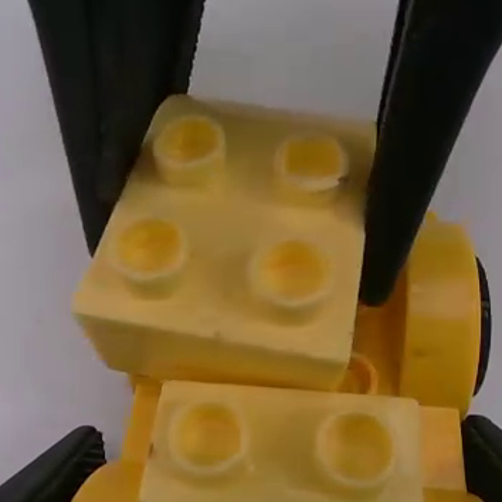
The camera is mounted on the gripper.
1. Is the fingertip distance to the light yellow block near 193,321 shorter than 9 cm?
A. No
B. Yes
B
